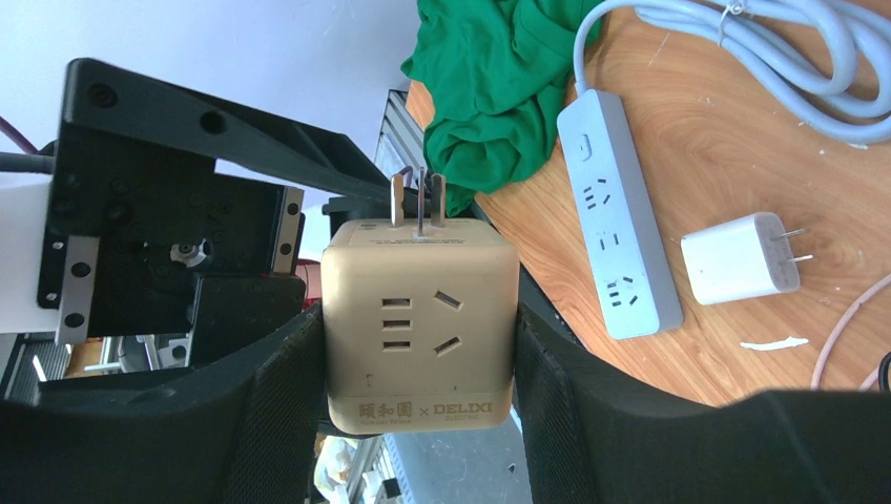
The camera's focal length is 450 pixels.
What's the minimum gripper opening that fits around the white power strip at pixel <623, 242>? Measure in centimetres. 4.6
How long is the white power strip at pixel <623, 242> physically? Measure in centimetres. 17.0
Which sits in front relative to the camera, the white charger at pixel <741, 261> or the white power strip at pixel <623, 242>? white charger
